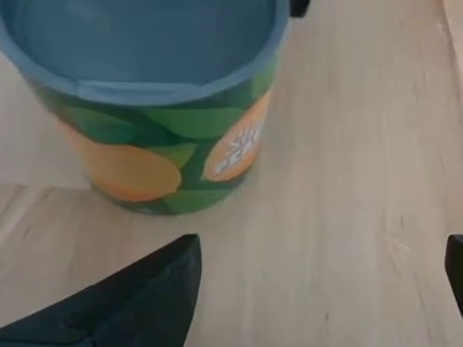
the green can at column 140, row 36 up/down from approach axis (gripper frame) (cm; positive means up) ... 5.4
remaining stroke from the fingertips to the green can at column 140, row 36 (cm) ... 0.9
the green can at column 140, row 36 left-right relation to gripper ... left
